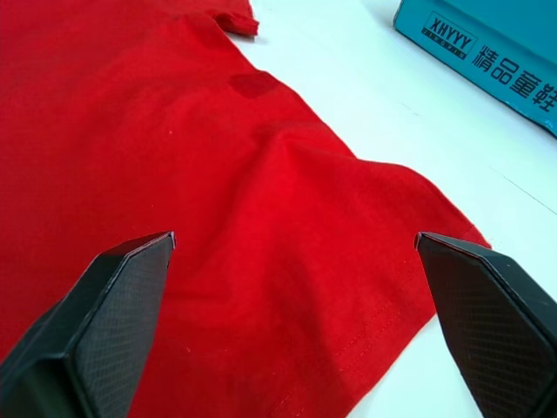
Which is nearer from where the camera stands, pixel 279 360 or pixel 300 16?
pixel 279 360

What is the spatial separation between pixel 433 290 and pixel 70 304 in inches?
3.43

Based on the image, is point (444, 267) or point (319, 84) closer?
point (444, 267)

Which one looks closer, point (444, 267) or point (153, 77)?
point (444, 267)

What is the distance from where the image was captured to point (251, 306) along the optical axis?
0.147 meters

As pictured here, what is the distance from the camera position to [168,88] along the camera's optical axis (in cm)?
22.7

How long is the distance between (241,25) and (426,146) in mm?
189

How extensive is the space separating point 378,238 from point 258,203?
0.067m

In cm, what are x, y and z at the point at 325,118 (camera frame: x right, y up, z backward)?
(3.5, 6.5, -25.4)

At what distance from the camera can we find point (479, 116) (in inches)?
12.08

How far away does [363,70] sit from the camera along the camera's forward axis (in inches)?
12.45

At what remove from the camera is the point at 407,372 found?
5.72 inches

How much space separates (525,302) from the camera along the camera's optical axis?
0.202 feet

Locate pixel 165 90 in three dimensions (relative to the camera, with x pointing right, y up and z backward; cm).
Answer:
(-7.5, 7.7, -22.4)

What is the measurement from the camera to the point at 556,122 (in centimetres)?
30.3

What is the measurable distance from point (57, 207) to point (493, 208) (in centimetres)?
26.3

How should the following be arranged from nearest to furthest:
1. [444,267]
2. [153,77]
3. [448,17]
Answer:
1. [444,267]
2. [153,77]
3. [448,17]

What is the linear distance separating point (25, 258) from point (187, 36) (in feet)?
0.694

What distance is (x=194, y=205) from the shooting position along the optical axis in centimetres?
17.3

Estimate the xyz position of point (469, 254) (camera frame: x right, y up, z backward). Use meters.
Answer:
(0.043, -0.011, -0.077)

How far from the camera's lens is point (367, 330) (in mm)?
148

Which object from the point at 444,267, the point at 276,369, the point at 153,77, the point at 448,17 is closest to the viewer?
the point at 444,267

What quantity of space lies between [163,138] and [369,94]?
182mm
